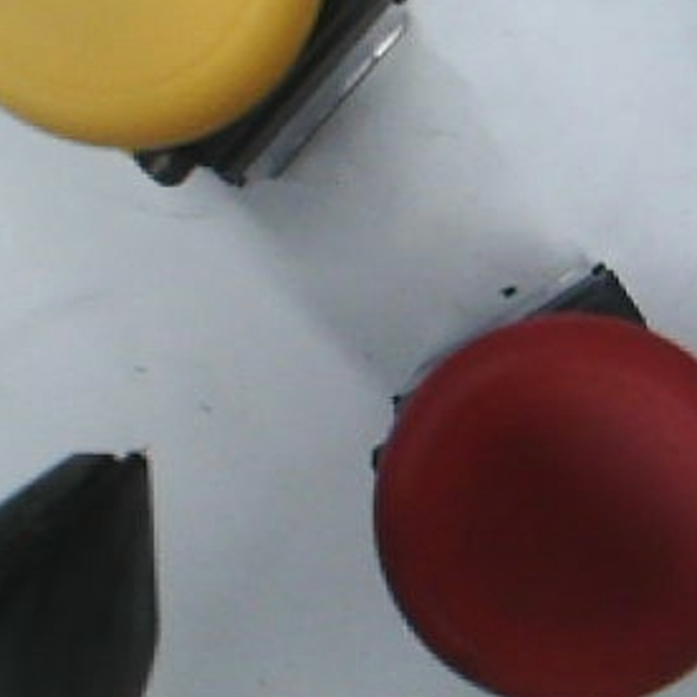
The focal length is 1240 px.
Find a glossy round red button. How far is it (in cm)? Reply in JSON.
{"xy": [577, 496], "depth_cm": 11.8}
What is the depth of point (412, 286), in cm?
19.2
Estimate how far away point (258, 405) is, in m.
0.192
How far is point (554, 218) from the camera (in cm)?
19.2
